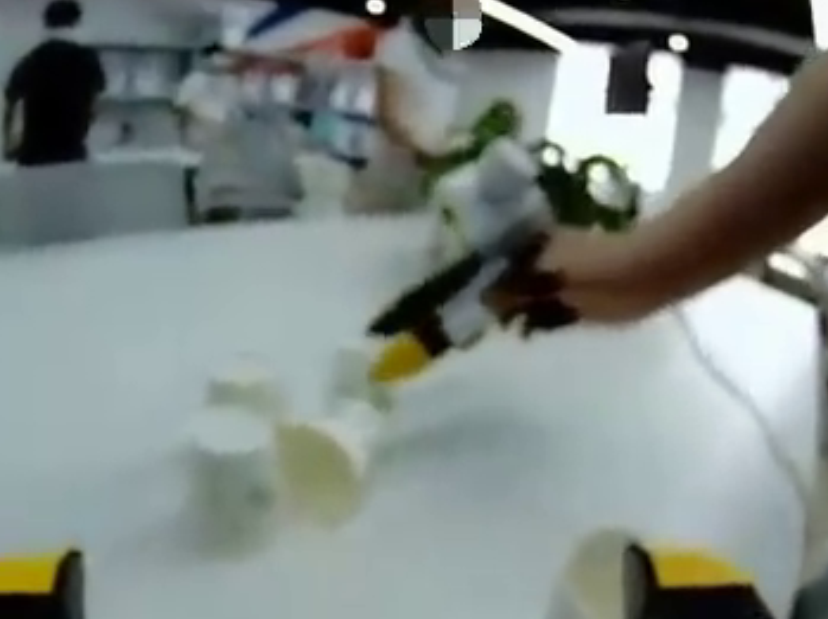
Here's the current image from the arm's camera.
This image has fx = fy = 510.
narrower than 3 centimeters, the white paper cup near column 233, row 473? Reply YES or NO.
NO.
